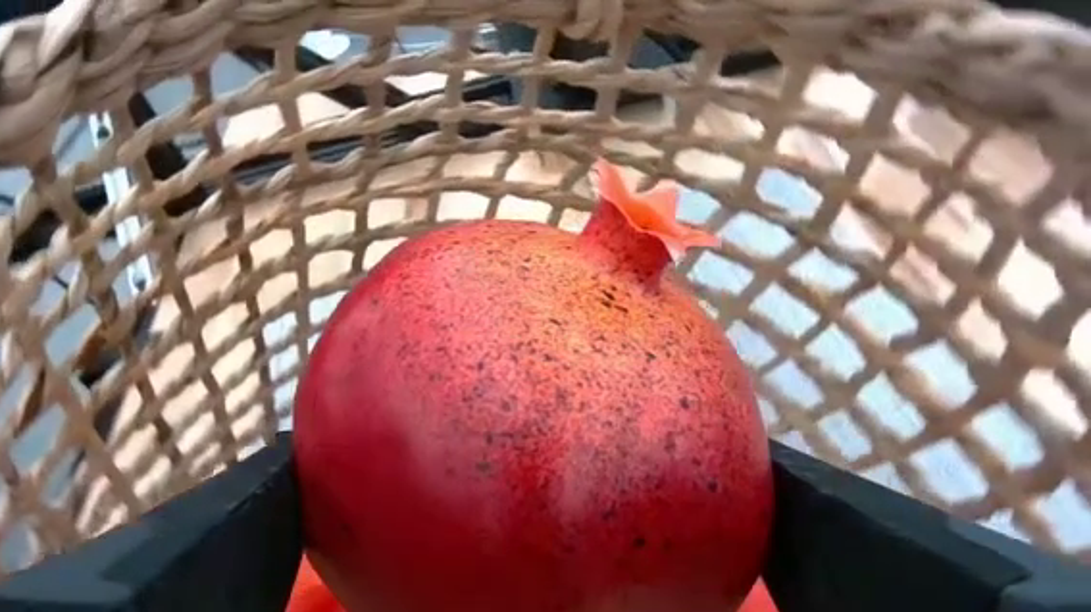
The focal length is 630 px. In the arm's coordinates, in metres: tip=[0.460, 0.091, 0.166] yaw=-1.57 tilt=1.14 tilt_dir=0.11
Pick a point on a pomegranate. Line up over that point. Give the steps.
Pomegranate: pixel (533, 462)
Going straight down, the gripper lands at: (533, 455)
Gap right in the picture ≈ 0.003 m
Gap up in the picture ≈ -0.020 m
Picture right, in the arm's axes = (cos(yaw), sin(yaw)) = (cos(-1.57), sin(-1.57)) = (0.001, -1.000)
Picture up, in the arm's axes = (-sin(yaw), cos(yaw)) = (1.000, 0.001)
Move = gap right · picture right + gap up · picture up = 0.003 · (0.001, -1.000) + (-0.020) · (1.000, 0.001) = (-0.020, -0.003) m
Target = tip + move = (0.460, 0.091) + (-0.020, -0.003) = (0.440, 0.088) m
Distance to move = √((-0.020)² + (-0.003)²) = 0.02022 m
Lined up before the move (within 0.02 m)? 0.02022 ≥ 0.02, so no
